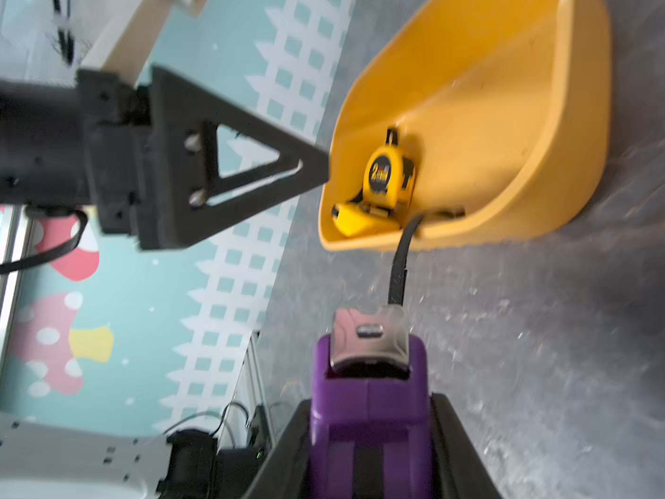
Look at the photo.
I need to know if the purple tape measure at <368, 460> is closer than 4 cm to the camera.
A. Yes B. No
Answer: B
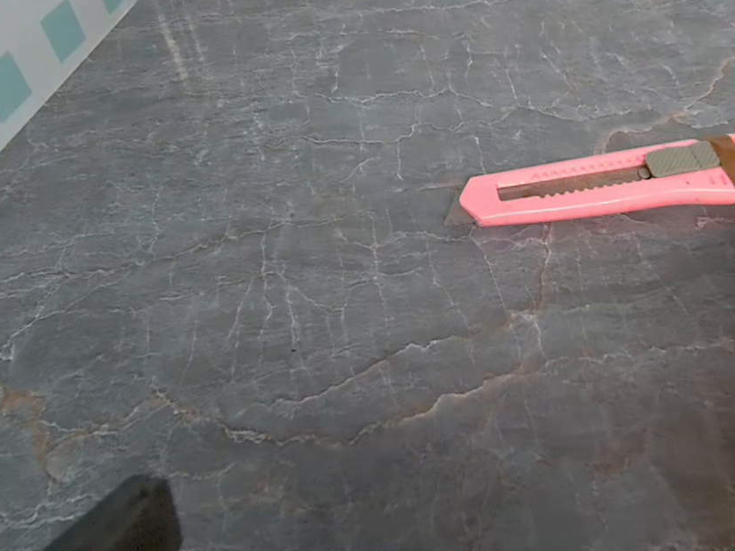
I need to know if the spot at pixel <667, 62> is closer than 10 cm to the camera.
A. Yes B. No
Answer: B
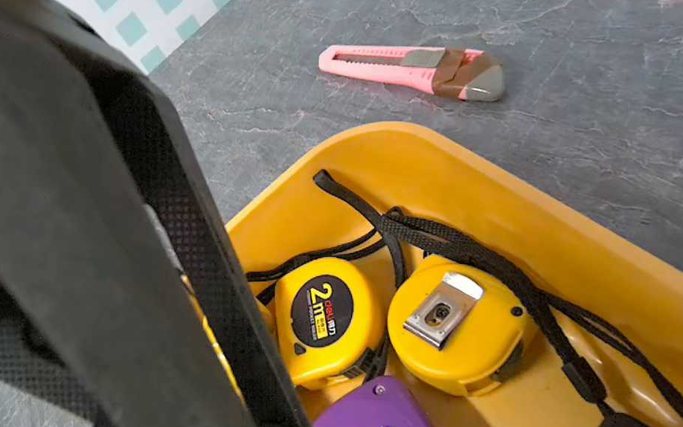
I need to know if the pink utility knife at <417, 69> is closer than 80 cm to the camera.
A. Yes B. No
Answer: A
